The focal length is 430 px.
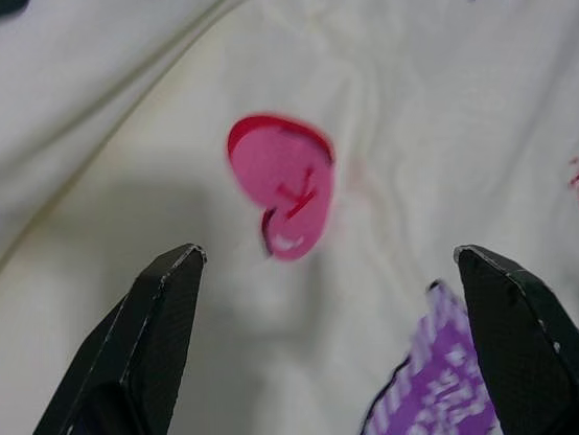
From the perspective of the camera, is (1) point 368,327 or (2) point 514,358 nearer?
(2) point 514,358

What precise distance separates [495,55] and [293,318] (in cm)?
27.2

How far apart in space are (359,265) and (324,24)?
153 mm

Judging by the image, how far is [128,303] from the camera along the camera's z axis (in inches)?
3.17

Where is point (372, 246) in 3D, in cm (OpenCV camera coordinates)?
(4.7, 1.6, 23.8)

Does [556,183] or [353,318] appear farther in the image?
[556,183]

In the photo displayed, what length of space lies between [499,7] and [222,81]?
0.271 metres

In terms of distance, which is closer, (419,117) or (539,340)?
(539,340)

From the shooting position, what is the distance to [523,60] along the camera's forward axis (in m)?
0.344

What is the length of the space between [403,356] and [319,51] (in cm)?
18.9

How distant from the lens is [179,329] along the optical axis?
0.297 ft

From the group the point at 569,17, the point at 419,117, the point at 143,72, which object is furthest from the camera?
the point at 569,17

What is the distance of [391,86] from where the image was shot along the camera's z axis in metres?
0.269

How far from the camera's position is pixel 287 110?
241 millimetres

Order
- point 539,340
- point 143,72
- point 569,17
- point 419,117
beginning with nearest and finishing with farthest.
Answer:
point 539,340
point 143,72
point 419,117
point 569,17

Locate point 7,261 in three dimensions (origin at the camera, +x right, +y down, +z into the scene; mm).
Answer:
(-110, 17, 168)

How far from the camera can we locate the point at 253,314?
199mm

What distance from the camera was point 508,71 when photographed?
332mm

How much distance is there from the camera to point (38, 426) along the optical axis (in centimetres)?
6.3

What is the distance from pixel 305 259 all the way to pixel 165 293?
0.460 ft

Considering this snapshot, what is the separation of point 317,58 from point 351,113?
0.136 feet

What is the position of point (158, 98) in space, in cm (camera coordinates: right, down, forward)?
(-6.4, -5.8, 21.0)

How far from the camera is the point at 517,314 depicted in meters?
0.081
